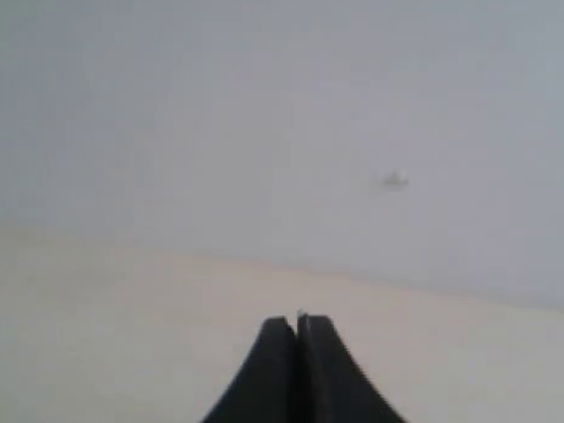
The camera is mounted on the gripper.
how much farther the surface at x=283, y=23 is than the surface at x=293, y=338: 20.0 inches
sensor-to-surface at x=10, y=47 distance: 25.2 inches
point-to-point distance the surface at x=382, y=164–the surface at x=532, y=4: 8.6 inches
